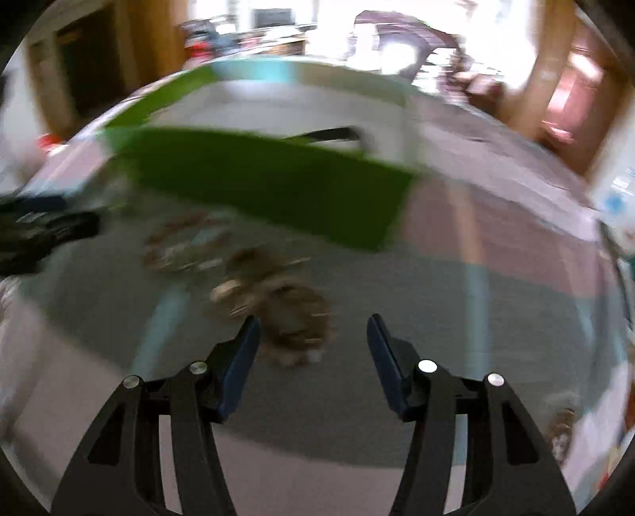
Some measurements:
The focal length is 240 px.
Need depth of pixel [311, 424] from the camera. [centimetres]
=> ~10.5 cm
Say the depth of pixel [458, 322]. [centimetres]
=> ~14.2 cm
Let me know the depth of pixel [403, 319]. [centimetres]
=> ~14.1 cm
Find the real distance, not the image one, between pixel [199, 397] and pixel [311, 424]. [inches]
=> ~2.8 in
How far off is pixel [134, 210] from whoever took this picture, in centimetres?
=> ~17.1 cm
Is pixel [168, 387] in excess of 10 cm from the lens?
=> No
